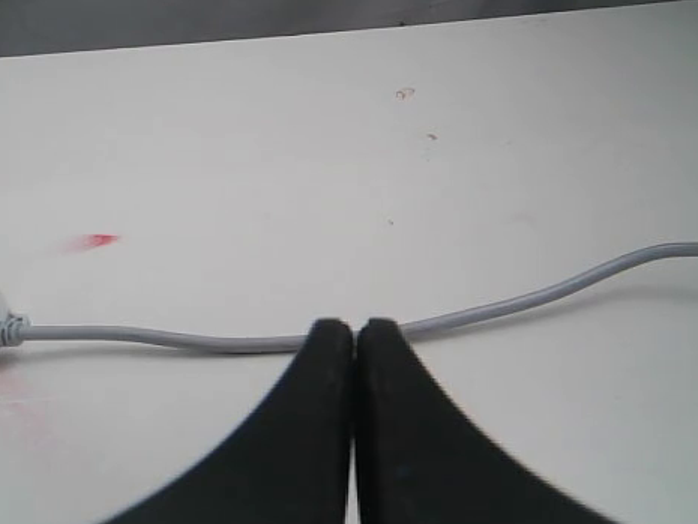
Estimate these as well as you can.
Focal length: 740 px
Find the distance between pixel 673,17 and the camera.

Around 631 mm.

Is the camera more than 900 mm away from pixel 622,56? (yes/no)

No.

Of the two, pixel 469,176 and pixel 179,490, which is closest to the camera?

Pixel 179,490.

